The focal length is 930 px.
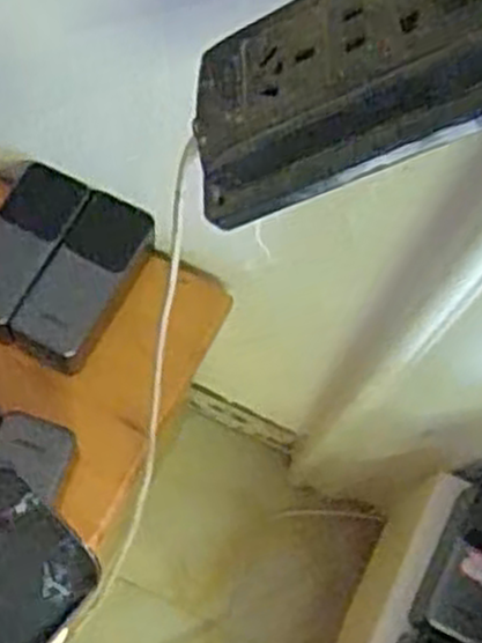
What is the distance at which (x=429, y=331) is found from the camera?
0.617 metres

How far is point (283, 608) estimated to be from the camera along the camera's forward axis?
3.524 ft

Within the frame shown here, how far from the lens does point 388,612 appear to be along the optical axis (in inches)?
32.37

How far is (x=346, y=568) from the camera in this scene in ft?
3.528

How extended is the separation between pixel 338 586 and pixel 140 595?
0.236 metres

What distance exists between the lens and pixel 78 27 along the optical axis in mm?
562

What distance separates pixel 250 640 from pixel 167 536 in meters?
0.159

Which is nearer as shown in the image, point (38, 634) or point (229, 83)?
point (38, 634)

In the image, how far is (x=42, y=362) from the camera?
714mm

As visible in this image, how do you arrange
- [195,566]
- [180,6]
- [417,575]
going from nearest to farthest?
[180,6]
[417,575]
[195,566]

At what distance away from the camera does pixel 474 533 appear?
80.8cm

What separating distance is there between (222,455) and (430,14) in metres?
0.891

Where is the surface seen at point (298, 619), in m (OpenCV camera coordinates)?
(0.067, 0.345, 1.069)

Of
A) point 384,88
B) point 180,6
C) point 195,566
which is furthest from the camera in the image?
point 195,566

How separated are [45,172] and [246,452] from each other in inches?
21.08

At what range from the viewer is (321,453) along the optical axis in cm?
100.6

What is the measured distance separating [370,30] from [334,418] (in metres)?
0.588

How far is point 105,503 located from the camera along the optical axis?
685mm

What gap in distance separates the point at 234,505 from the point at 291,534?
0.258ft

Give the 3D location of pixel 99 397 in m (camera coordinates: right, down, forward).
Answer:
(-0.109, 0.058, 0.711)

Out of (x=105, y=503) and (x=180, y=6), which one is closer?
(x=180, y=6)

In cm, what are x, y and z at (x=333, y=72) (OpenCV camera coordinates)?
(3.2, -8.5, 32.1)

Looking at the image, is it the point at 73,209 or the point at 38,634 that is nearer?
the point at 38,634
